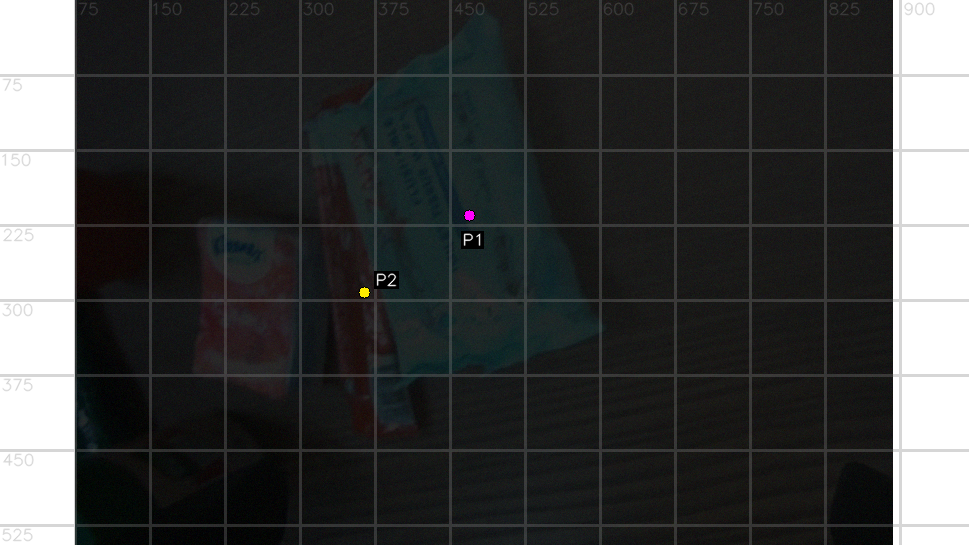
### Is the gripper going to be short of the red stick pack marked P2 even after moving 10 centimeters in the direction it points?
yep

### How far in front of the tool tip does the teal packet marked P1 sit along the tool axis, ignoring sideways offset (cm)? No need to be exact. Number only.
13

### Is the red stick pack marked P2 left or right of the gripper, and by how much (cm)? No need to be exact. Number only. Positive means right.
-8

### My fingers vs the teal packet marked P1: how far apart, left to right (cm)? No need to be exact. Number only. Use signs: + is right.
-3

